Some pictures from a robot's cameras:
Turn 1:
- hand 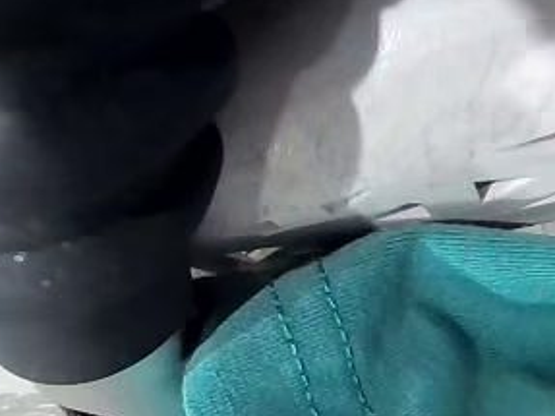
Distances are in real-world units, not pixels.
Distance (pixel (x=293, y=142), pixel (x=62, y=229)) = 3 cm
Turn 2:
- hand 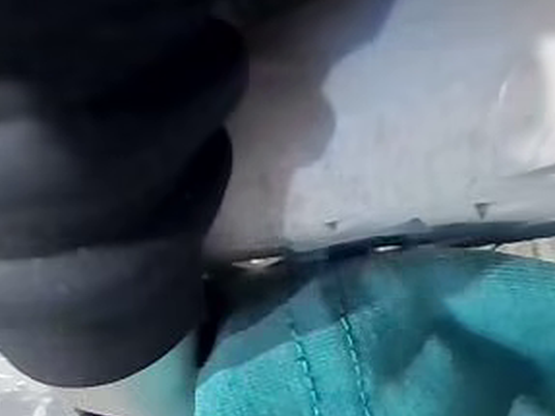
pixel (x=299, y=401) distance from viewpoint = 8 cm
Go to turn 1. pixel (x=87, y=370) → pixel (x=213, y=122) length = 3 cm
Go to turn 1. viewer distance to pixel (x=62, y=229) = 6 cm
